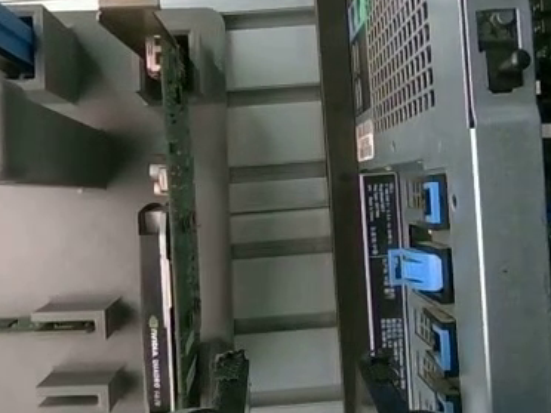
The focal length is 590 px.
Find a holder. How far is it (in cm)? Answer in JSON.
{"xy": [80, 141], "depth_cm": 25.3}
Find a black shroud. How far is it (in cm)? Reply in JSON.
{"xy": [154, 316], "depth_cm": 22.7}
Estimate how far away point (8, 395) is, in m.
0.299
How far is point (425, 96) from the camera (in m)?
0.171
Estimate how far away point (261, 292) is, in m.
0.307
